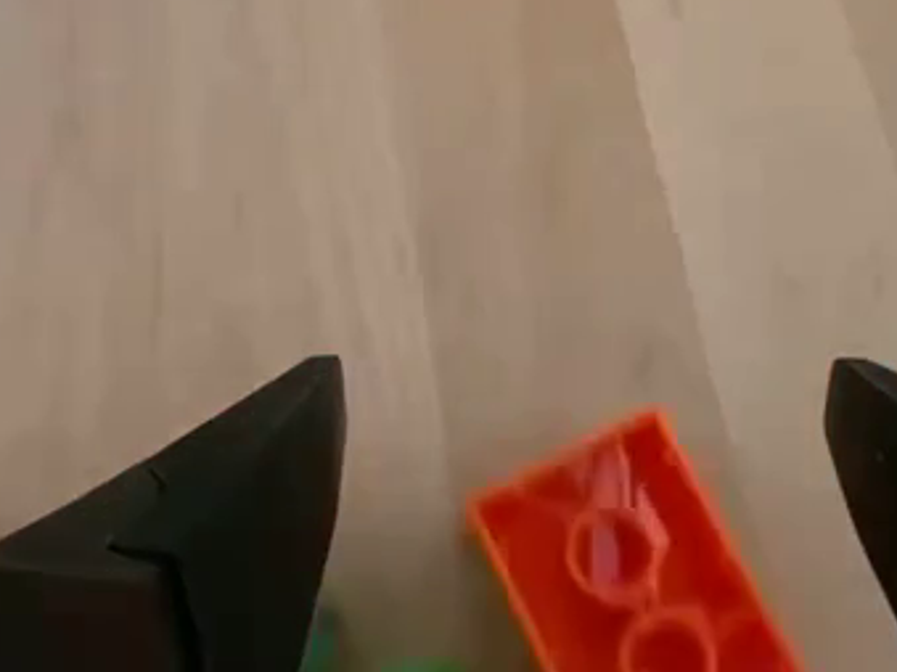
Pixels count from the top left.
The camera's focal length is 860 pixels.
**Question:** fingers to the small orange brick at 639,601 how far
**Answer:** 28 mm.

